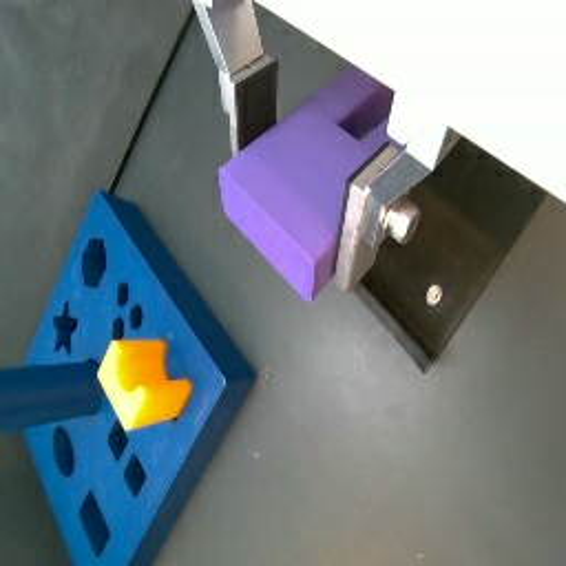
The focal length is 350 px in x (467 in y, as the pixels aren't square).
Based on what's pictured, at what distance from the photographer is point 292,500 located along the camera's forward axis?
29.8 centimetres

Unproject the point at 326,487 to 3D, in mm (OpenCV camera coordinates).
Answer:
(41, 125, 285)

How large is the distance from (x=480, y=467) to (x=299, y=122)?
21.5 cm

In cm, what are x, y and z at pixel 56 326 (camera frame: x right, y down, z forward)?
(-25.0, 3.5, 39.0)

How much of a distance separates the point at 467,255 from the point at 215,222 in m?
0.231

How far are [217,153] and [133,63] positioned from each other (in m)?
0.136

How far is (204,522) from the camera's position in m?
0.337

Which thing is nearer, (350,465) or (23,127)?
(350,465)

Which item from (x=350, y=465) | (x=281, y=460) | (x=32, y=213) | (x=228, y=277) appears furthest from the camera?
(x=32, y=213)

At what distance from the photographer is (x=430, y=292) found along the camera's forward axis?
248 millimetres

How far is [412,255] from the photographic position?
26.2 cm

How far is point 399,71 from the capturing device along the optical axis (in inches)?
2.96

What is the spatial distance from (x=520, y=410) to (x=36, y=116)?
50.6 centimetres

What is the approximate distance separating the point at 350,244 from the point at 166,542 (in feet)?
1.133

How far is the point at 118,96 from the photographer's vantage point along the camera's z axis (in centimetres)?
39.8

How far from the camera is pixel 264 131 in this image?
0.160m

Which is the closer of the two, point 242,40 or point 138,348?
point 242,40

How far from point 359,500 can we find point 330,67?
0.916 ft

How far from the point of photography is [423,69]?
0.233 ft

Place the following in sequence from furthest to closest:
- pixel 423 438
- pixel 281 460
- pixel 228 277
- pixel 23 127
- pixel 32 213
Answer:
pixel 32 213, pixel 23 127, pixel 228 277, pixel 281 460, pixel 423 438

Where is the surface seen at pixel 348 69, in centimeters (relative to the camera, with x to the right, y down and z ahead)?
(3.7, -8.4, 17.9)

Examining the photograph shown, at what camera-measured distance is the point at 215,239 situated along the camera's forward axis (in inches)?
14.03

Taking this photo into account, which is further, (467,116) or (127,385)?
(127,385)
